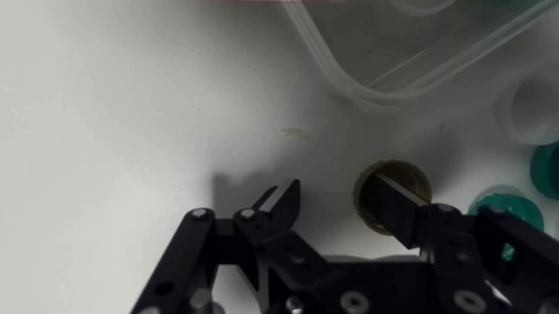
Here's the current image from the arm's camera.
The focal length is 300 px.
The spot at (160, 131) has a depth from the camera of 15.0 centimeters.
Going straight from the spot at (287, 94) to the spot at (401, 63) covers 6.3 centimeters.
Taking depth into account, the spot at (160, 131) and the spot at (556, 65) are 21.9 centimeters apart.
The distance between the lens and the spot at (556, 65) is 16.7 centimeters.
